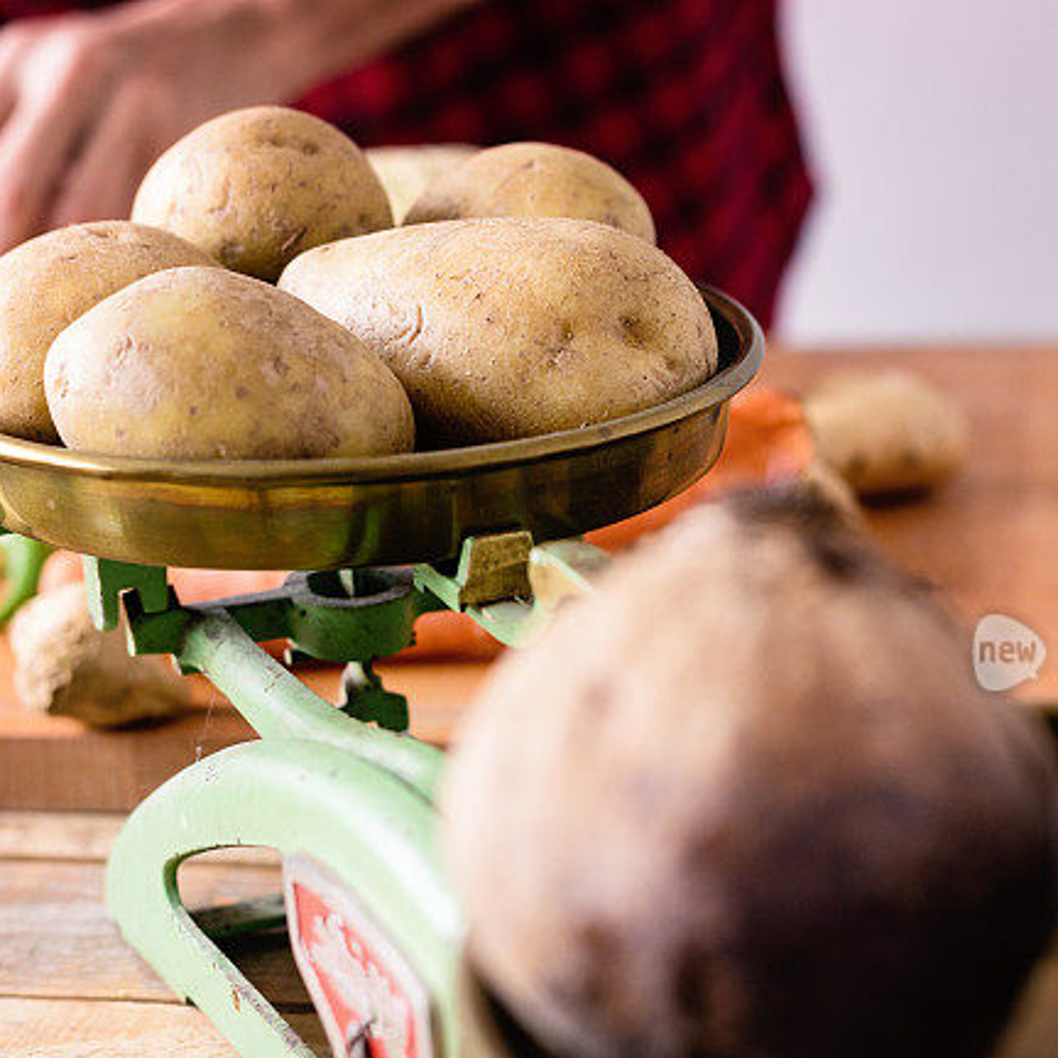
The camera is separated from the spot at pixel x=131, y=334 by 611 mm.
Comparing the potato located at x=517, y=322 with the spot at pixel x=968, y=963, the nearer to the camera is the spot at pixel x=968, y=963.
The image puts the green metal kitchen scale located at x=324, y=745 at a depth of 609 mm.
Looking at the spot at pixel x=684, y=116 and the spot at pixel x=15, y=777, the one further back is the spot at pixel x=684, y=116.
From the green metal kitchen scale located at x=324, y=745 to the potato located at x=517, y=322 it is 102 mm.
